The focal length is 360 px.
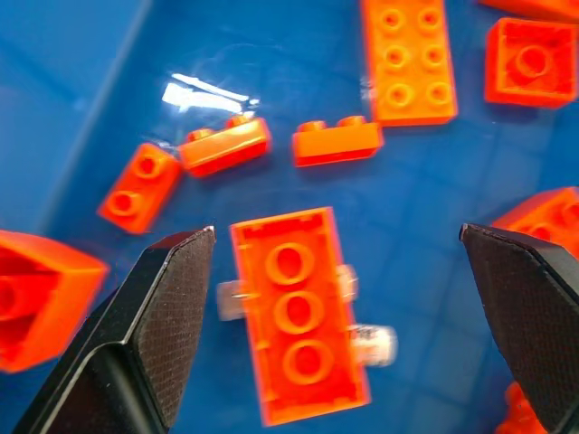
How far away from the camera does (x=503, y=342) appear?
0.083 m

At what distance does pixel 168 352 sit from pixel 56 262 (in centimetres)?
5.6

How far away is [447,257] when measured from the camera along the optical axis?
14.0 cm

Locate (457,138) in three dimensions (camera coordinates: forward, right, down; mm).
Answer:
(148, 72, -33)

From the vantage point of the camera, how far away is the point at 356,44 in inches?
5.92

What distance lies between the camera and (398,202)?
0.142 m

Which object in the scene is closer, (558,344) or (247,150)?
(558,344)

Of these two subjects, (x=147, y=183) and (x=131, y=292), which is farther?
(x=147, y=183)

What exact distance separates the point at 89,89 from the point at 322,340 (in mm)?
123

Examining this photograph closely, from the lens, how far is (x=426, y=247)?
0.140 meters

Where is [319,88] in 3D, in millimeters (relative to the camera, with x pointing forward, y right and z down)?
(147, 14, -53)

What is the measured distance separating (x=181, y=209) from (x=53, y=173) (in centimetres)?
4.6

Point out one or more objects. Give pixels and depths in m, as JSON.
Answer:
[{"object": "big orange brick", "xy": [299, 312], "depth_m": 0.111}, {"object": "batteries", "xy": [371, 341], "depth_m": 0.123}]

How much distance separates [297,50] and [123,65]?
0.070 m

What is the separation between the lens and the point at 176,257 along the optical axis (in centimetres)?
7.5

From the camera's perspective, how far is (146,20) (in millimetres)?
142

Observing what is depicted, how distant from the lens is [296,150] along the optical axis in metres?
0.131
